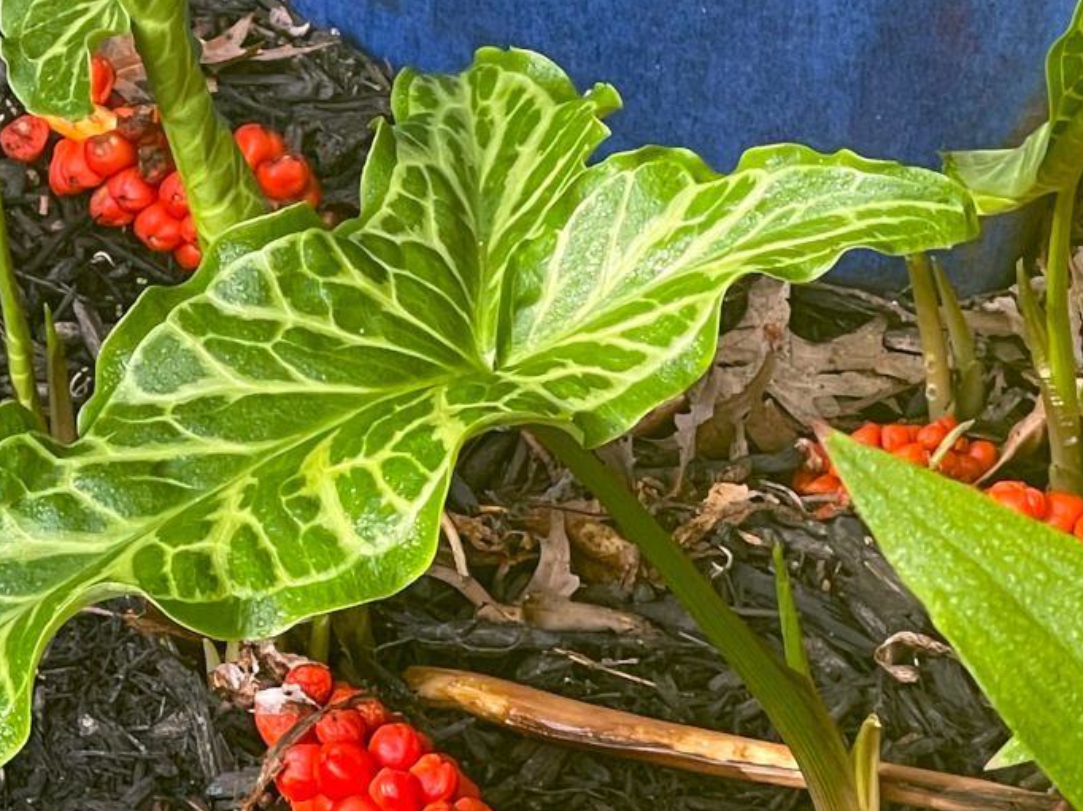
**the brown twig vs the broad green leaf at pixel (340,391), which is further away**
brown twig

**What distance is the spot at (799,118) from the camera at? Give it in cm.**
77.2

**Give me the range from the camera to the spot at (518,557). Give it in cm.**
72.0

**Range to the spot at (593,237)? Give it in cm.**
58.9

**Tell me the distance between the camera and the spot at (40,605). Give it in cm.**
53.5

